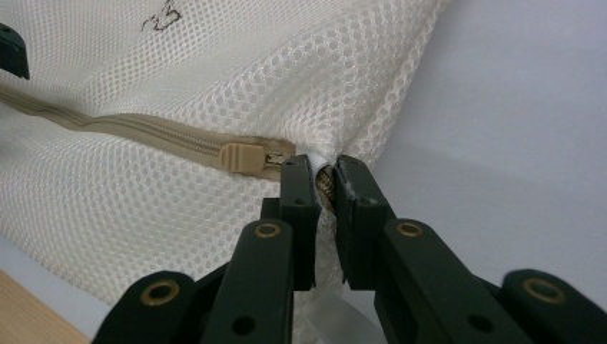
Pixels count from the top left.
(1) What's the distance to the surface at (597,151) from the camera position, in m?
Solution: 0.131m.
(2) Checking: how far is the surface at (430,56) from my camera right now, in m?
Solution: It's roughly 0.164m from the lens.
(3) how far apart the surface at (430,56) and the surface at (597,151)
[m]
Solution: Somewhere around 0.084m.
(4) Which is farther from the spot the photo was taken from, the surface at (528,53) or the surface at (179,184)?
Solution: I think the surface at (528,53).
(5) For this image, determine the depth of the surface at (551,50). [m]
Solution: The depth is 0.148m.
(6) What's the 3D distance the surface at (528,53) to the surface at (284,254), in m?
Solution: Close to 0.162m.
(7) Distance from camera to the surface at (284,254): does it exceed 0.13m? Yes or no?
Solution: no
